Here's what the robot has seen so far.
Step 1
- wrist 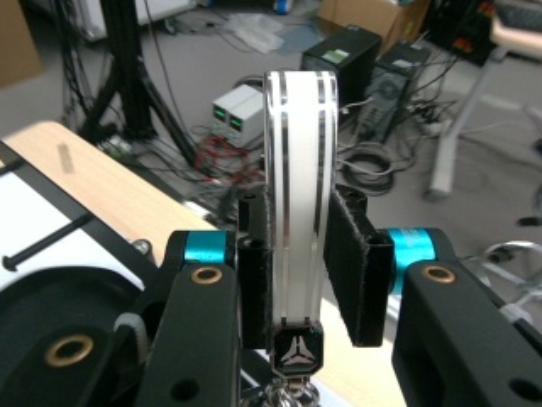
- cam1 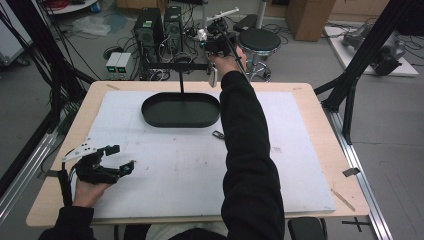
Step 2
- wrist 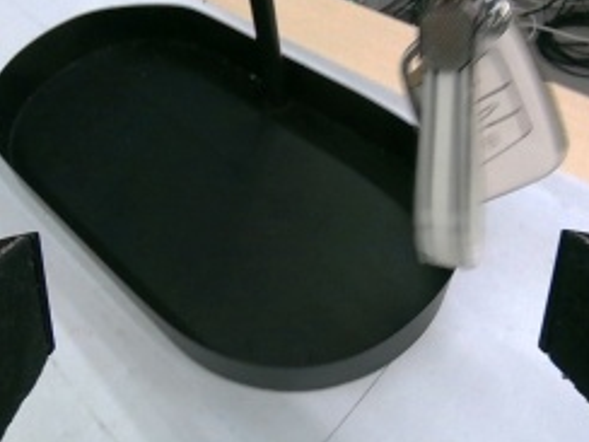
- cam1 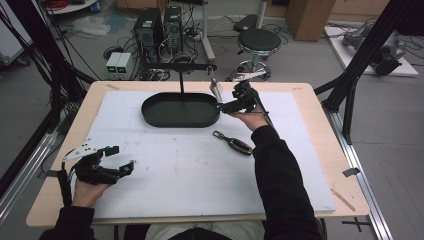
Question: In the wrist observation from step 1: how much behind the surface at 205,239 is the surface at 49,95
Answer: about 5 feet

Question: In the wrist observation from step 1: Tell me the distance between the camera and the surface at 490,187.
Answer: about 5 feet

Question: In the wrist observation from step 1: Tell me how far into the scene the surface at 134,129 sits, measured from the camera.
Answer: about 4 feet

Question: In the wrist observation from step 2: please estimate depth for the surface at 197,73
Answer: about 1 foot

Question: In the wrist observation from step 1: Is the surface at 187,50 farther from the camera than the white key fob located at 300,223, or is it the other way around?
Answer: the surface at 187,50

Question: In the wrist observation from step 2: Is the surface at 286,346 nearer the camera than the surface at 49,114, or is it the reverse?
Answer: the surface at 286,346

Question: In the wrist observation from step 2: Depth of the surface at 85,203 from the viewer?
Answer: about 1 foot

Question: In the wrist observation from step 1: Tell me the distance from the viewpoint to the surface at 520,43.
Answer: about 4 feet

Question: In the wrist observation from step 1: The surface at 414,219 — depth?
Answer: about 4 feet

